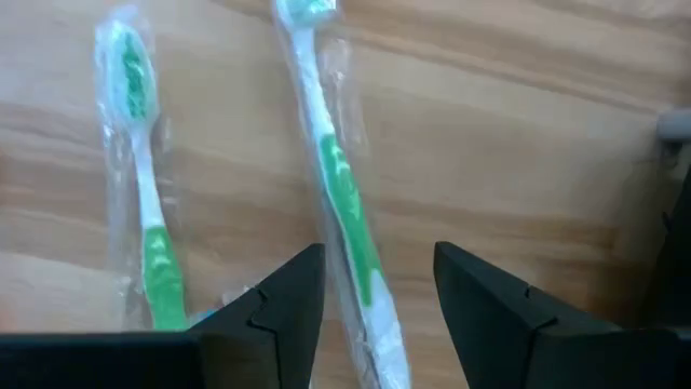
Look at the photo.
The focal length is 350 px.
what sideways move puts the gripper in line with the wrapped green-and-white brush seen at (344,205)?
=> 1.3 centimeters left
How far must the end effector move forward until its tips are level with the wrapped green-and-white brush seen at (344,205)?
=> About 1.9 centimeters
Using the camera on my hand, how far up or down is the wrapped green-and-white brush seen at (344,205) from where I point?
=> 0.9 centimeters up
